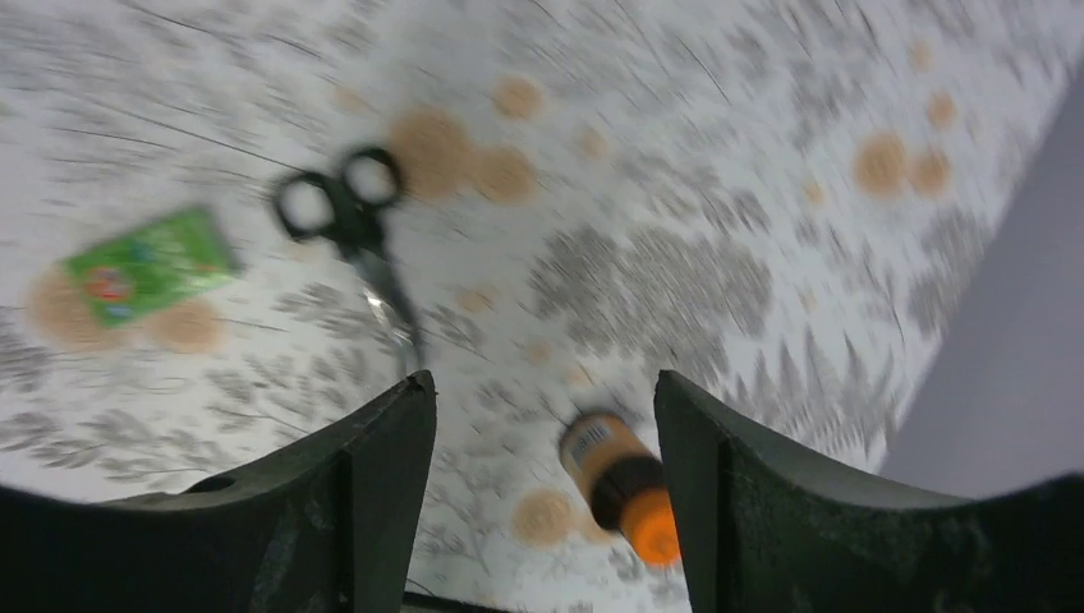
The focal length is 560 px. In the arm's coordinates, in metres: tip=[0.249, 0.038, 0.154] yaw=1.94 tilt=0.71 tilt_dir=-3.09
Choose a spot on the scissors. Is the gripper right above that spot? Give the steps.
Scissors: pixel (361, 235)
Spot straight below the gripper: (473, 290)
Gap right in the image ≈ -0.055 m
Gap up in the image ≈ 0.032 m
Image right, in the arm's axes = (cos(yaw), sin(yaw)) = (cos(1.94), sin(1.94)) = (-0.361, 0.933)
Image up, in the arm's axes = (-sin(yaw), cos(yaw)) = (-0.933, -0.361)
Move = gap right × image right + gap up × image up = -0.055 × (-0.361, 0.933) + 0.032 × (-0.933, -0.361) = (-0.010, -0.063) m
Goal = tip + move = (0.249, 0.038) + (-0.010, -0.063) = (0.239, -0.025) m
Distance to move = √((-0.010)² + (-0.063)²) = 0.064 m
Lined up (within 0.02 m)? 0.064 ≥ 0.02, so no
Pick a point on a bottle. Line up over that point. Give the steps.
Bottle: pixel (615, 479)
Spot straight below the gripper: (473, 290)
Gap right in the image ≈ 0.056 m
Gap up in the image ≈ -0.083 m
Image right, in the arm's axes = (cos(yaw), sin(yaw)) = (cos(1.94), sin(1.94)) = (-0.361, 0.933)
Image up, in the arm's axes = (-sin(yaw), cos(yaw)) = (-0.933, -0.361)
Move = gap right × image right + gap up × image up = 0.056 × (-0.361, 0.933) + (-0.083) × (-0.933, -0.361) = (0.057, 0.082) m
Goal = tip + move = (0.249, 0.038) + (0.057, 0.082) = (0.306, 0.120) m
Distance to move = √(0.057² + 0.082²) = 0.100 m
Lined up before moving (within 0.02 m)? 0.100 ≥ 0.02, so no
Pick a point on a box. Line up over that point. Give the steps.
Box: pixel (146, 268)
Spot straight below the gripper: (473, 290)
Gap right in the image ≈ -0.145 m
Gap up in the image ≈ 0.021 m
Image right, in the arm's axes = (cos(yaw), sin(yaw)) = (cos(1.94), sin(1.94)) = (-0.361, 0.933)
Image up, in the arm's axes = (-sin(yaw), cos(yaw)) = (-0.933, -0.361)
Move = gap right × image right + gap up × image up = -0.145 × (-0.361, 0.933) + 0.021 × (-0.933, -0.361) = (0.033, -0.143) m
Goal = tip + move = (0.249, 0.038) + (0.033, -0.143) = (0.282, -0.105) m
Distance to move = √(0.033² + (-0.143)²) = 0.147 m
Lined up before moving (within 0.02 m)? 0.147 ≥ 0.02, so no
